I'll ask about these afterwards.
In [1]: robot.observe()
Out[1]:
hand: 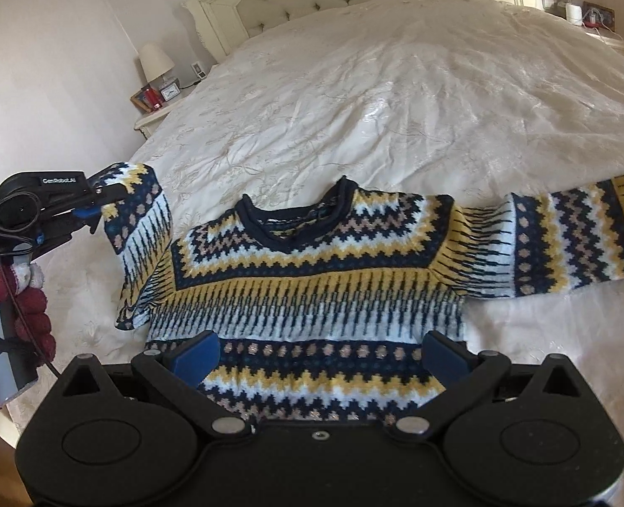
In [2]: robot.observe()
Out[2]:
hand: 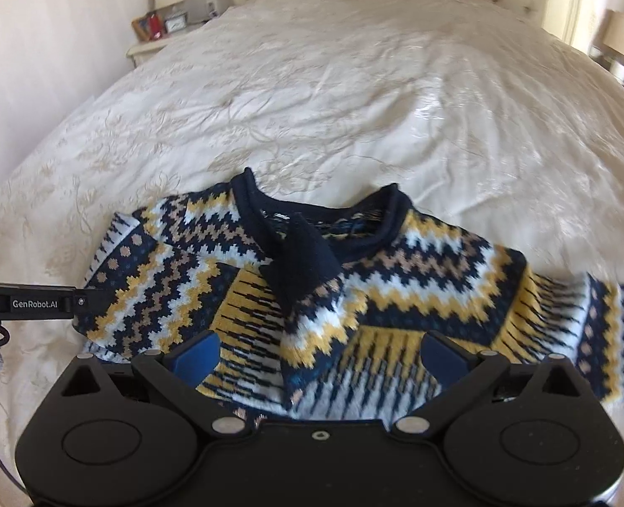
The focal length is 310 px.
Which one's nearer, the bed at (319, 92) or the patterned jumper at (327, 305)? The patterned jumper is closer to the camera.
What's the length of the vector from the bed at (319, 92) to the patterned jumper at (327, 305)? Just about 40.1 centimetres.
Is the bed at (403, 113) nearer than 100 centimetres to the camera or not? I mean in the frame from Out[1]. Yes
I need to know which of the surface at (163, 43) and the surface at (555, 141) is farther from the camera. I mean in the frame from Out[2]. The surface at (163, 43).
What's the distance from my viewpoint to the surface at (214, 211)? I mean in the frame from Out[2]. 31.9 centimetres from the camera.
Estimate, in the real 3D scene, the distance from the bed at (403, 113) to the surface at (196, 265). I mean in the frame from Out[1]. I'd say 43.8 centimetres.
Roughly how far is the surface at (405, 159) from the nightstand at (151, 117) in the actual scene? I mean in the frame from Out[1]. It comes to 172.1 centimetres.
